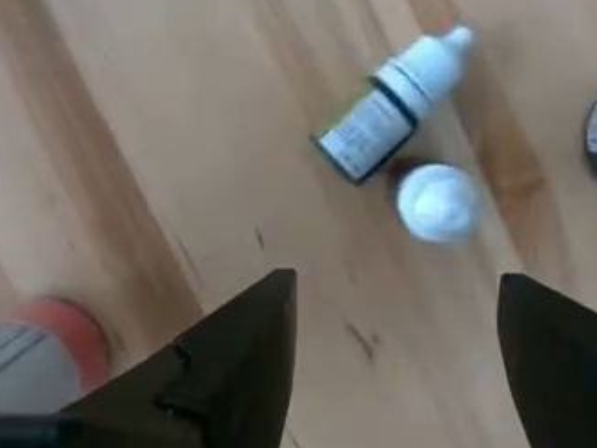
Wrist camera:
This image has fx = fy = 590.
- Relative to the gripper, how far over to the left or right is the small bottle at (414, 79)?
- 4mm right
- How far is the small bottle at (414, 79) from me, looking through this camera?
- ~150mm
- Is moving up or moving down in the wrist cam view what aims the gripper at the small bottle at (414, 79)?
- Up
